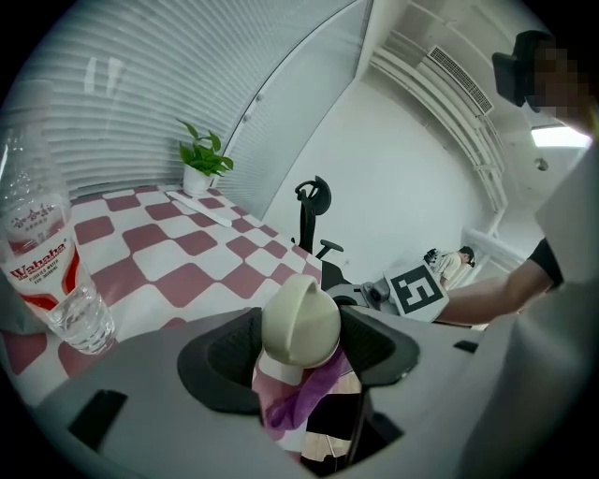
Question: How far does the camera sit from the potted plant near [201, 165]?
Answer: 34.2 centimeters.

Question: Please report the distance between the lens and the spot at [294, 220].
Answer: 178.4 centimeters.

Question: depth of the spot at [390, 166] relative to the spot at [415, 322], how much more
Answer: 141.2 centimeters.

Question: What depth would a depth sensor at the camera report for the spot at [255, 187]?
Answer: 108.2 centimeters.

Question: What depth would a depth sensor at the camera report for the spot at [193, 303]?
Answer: 17.4 centimeters.

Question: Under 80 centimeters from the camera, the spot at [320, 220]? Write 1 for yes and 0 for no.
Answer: 0

